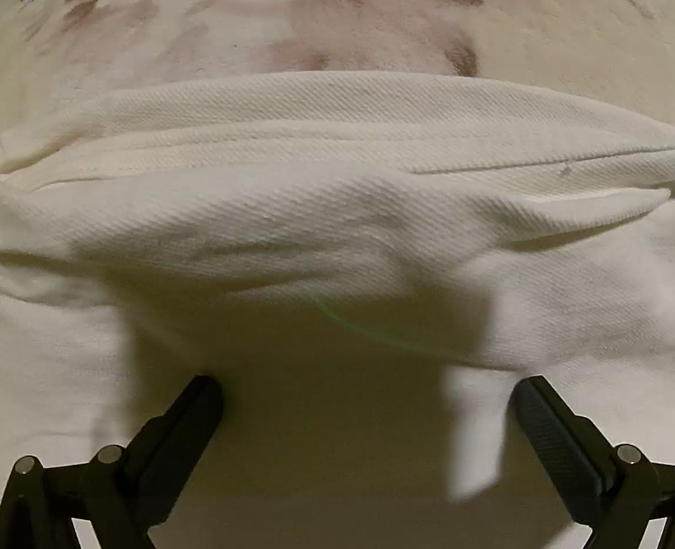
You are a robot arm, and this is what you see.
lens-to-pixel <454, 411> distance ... 92 mm
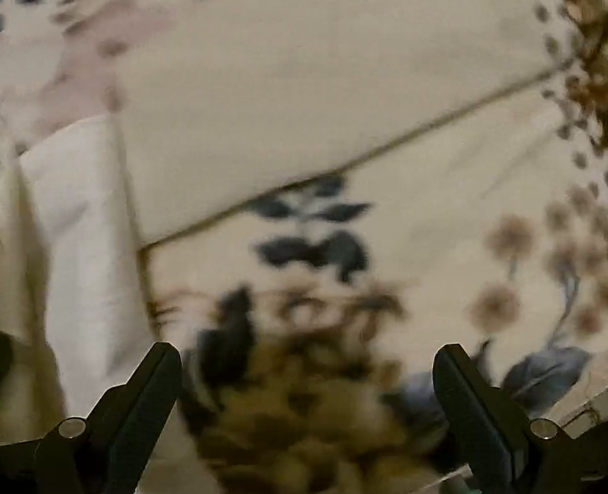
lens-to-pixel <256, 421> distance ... 195 mm
